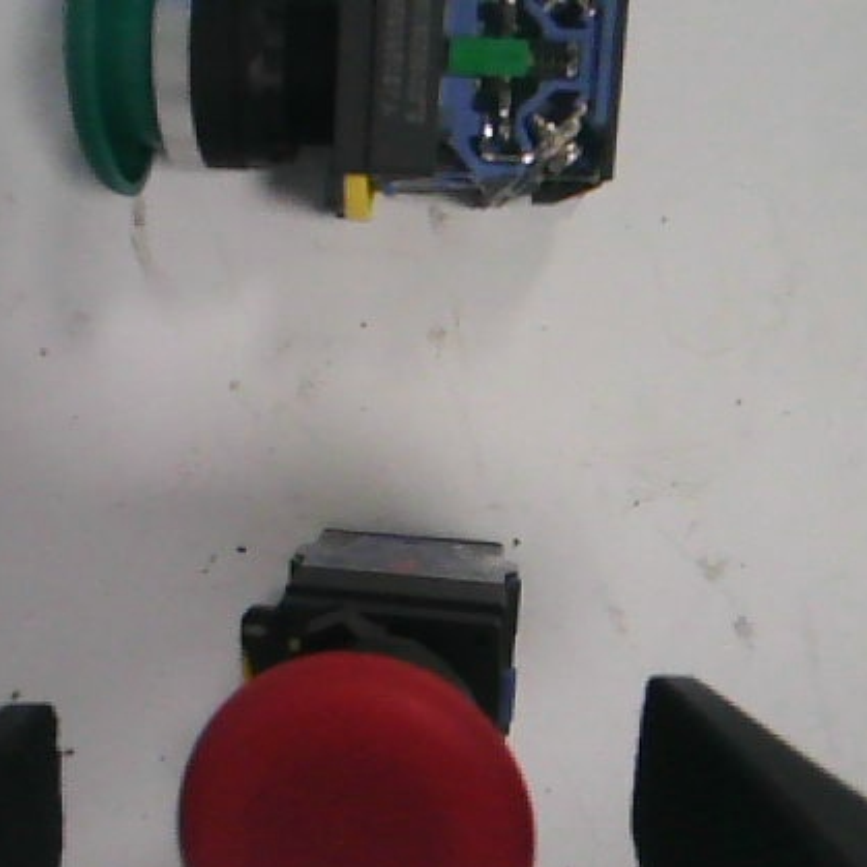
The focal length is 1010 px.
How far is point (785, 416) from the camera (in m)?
0.169
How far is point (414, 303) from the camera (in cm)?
17.2
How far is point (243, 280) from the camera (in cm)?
17.5
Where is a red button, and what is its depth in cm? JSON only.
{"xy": [356, 816], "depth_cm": 10.6}
